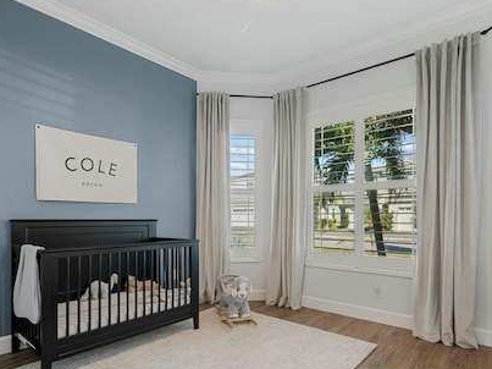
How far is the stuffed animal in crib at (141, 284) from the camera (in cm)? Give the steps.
Edge pixels: (126, 284), (159, 286)
Real size ≈ 28.3 cm
Size in pixels = √((159 - 126)² + (286 - 284)²) = 33 px
Focal length ≈ 320 px
Distance = focal length · real size / size in pixels = 320 · 28.3 / 33 = 274.4 cm
